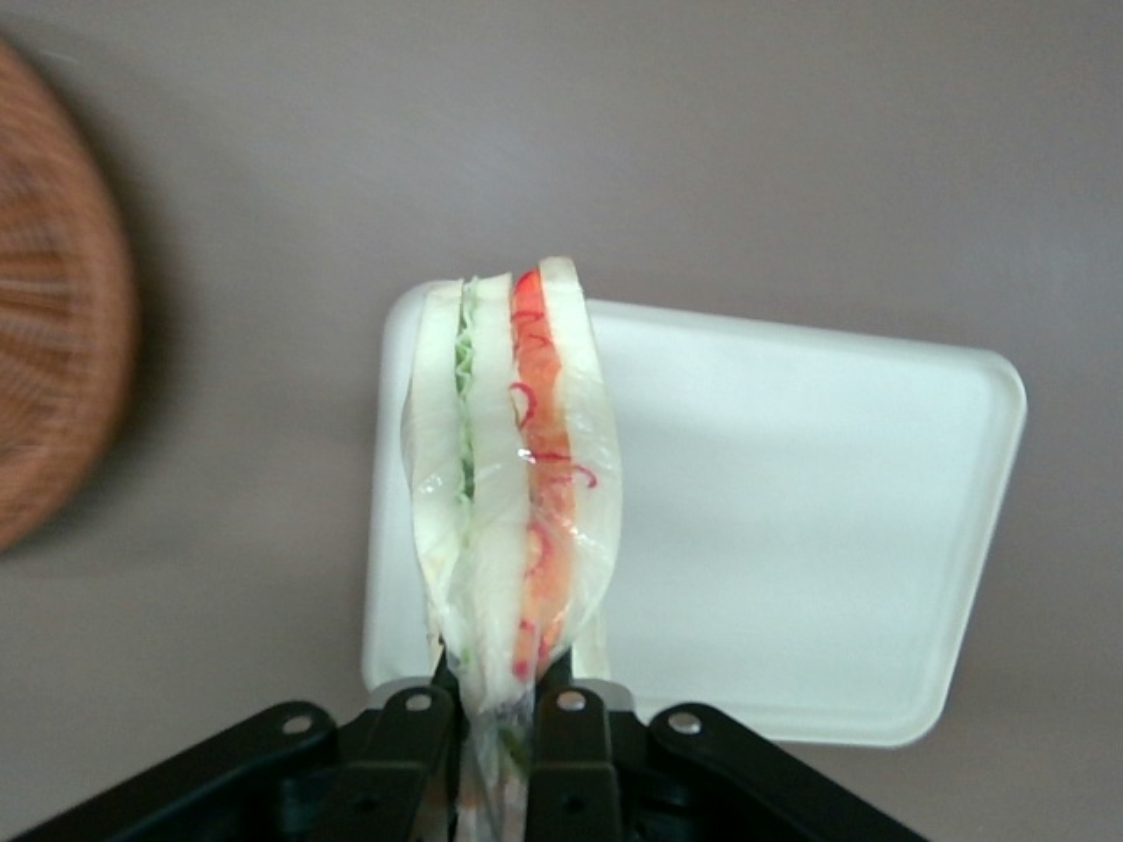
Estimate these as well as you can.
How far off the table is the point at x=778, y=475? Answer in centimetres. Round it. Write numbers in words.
Zero centimetres
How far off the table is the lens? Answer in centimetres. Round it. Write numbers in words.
Thirty-eight centimetres
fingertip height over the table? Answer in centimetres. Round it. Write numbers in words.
Twenty-four centimetres
